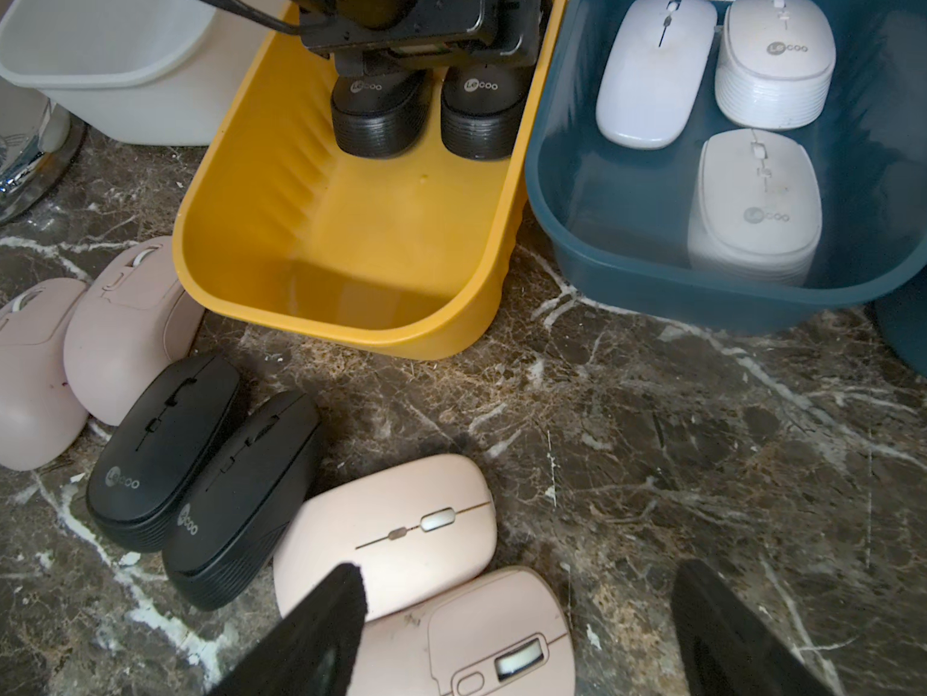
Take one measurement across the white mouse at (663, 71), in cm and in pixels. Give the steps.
Physical size ≈ 5.5 cm
Edge pixels: (610, 54), (700, 84)
Apparent size = sqrt((700 - 610)^2 + (84 - 54)^2) = 95 px
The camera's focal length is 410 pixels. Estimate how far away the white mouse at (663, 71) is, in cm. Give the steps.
Distance from the camera = focal length * physical size / apparent size = 410 * 5.5 / 95 = 23.7 cm
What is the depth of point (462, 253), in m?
0.246
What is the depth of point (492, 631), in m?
0.162
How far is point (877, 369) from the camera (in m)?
0.199
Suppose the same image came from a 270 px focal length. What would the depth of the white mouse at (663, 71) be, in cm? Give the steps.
Distance from the camera = focal length * physical size / apparent size = 270 * 5.5 / 95 = 15.6 cm
